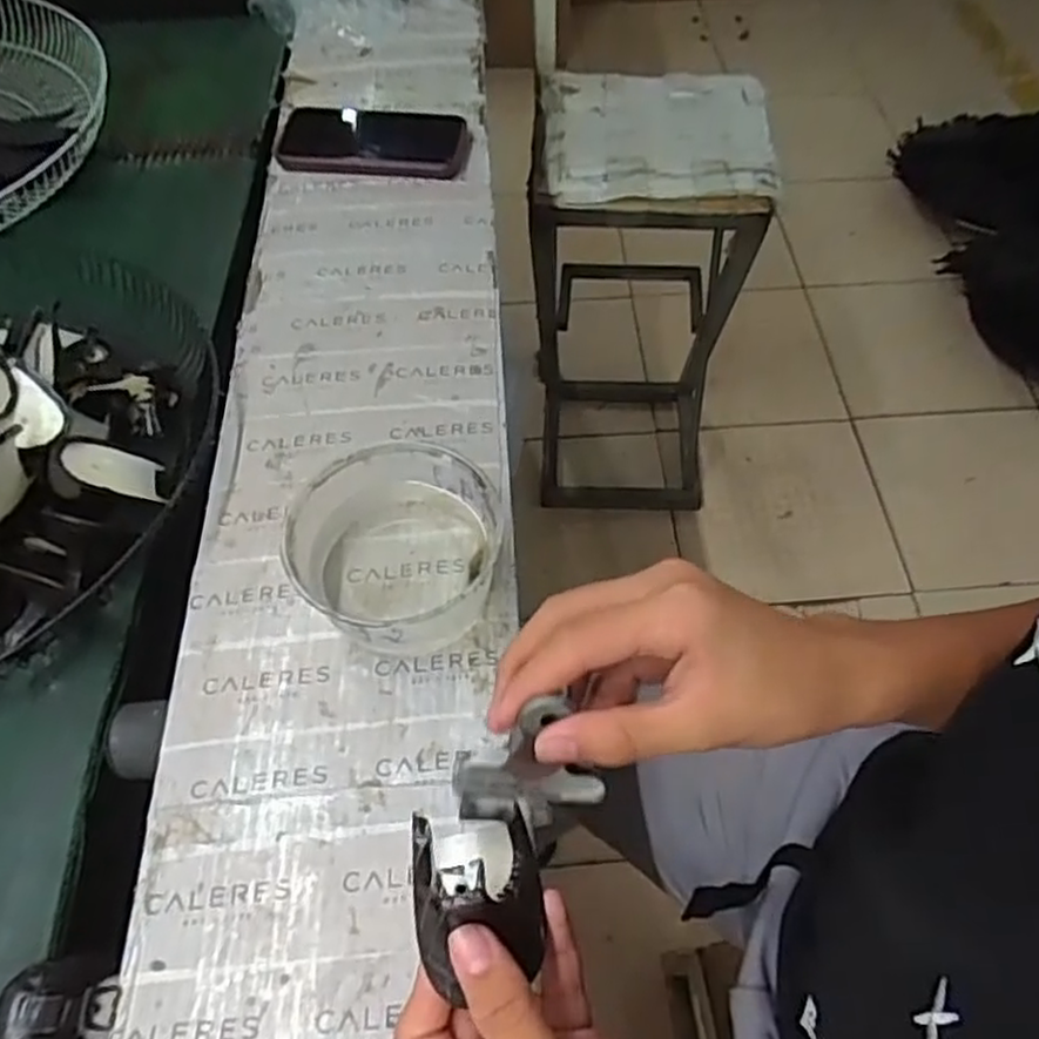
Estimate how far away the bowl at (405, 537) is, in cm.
47.3
